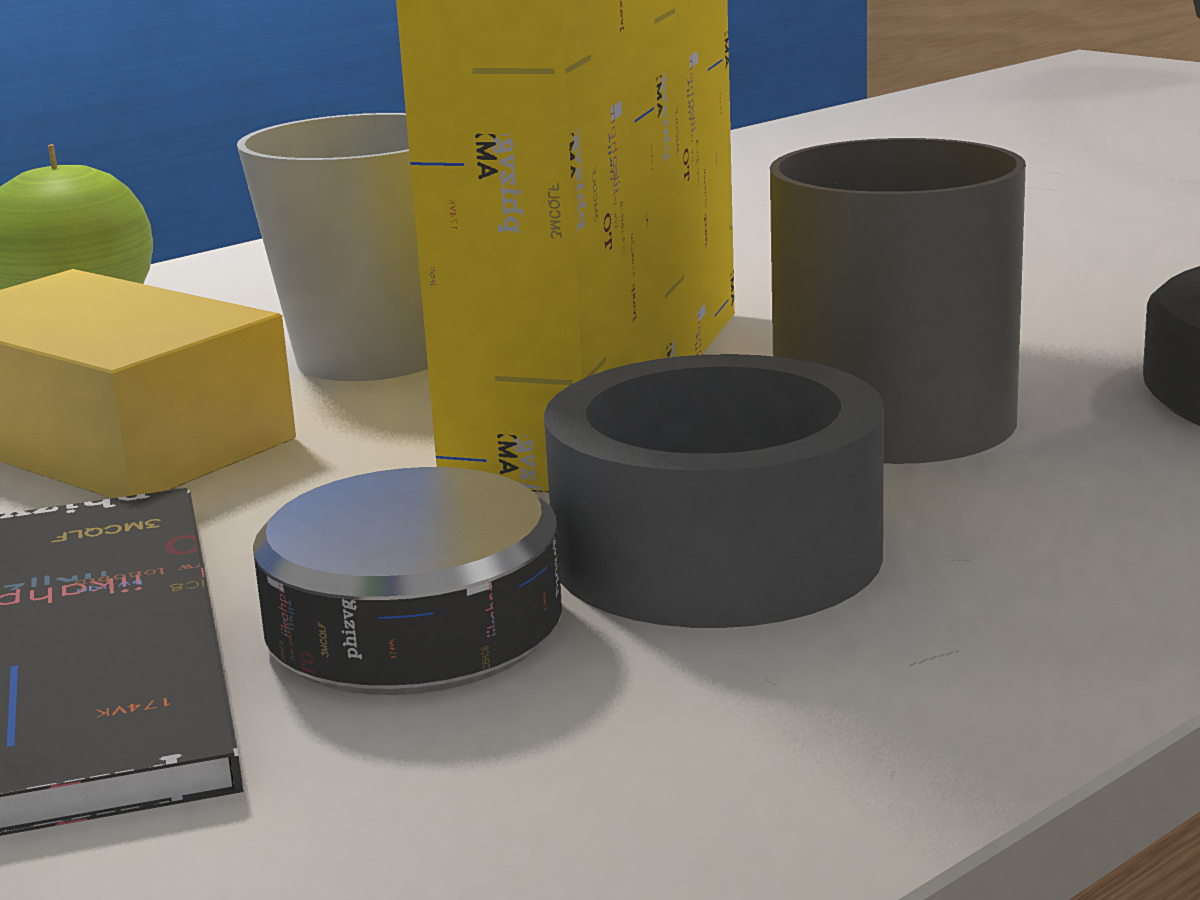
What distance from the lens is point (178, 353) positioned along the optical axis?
63.4 centimetres

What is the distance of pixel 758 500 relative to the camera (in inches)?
20.13

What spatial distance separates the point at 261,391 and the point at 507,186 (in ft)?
0.448

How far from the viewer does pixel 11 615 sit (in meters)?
0.529

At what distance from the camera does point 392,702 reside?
0.493 m

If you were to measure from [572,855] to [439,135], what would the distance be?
0.259 metres

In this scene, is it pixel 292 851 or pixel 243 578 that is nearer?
pixel 292 851

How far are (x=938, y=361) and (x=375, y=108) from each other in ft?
2.362

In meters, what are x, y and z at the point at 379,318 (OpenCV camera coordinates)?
(-0.087, -0.052, 0.732)

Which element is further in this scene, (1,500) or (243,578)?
(1,500)

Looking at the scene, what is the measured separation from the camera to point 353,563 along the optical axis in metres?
0.493

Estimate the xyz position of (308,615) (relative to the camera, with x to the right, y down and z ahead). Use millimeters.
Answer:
(-77, 44, 491)

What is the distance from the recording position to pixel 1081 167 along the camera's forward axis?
1030mm

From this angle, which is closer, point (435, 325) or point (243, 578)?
point (243, 578)

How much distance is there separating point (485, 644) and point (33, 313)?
0.278 m

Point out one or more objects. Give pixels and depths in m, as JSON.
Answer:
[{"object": "cup", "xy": [341, 242], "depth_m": 0.715}, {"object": "box", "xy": [136, 383], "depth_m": 0.623}]

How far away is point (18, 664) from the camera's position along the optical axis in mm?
500

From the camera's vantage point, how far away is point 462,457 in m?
0.629
